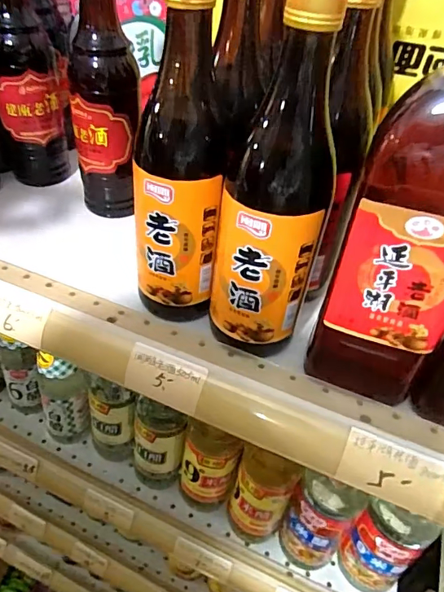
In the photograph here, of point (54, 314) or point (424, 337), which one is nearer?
point (424, 337)

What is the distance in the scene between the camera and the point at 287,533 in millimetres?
525

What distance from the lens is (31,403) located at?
631 mm

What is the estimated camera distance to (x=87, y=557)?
78.3 centimetres

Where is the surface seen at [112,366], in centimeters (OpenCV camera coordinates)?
(-8.9, 5.7, 36.7)

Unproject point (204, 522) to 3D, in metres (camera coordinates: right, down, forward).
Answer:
(-0.022, 0.283, 0.576)

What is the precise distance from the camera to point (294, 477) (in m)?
0.474

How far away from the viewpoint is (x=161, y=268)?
1.115 feet

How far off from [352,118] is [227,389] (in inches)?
8.61

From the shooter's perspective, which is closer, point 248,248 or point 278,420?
point 248,248

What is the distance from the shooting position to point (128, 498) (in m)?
0.579

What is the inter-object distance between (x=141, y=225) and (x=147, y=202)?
0.072ft

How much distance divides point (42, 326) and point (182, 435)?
0.226 m

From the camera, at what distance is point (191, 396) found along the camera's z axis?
0.351 metres

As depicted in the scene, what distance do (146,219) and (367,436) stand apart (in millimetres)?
212

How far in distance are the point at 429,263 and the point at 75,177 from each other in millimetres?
418

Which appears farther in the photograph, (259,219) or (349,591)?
(349,591)

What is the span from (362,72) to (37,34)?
1.045 feet

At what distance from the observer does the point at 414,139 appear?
0.242 metres

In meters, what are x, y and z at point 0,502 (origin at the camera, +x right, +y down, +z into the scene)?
(-0.409, 0.380, 0.826)

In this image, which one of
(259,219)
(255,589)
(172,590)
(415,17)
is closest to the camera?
(259,219)

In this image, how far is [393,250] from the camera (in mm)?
259

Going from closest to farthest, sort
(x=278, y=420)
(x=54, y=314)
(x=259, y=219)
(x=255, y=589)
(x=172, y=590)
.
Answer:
(x=259, y=219)
(x=278, y=420)
(x=54, y=314)
(x=255, y=589)
(x=172, y=590)
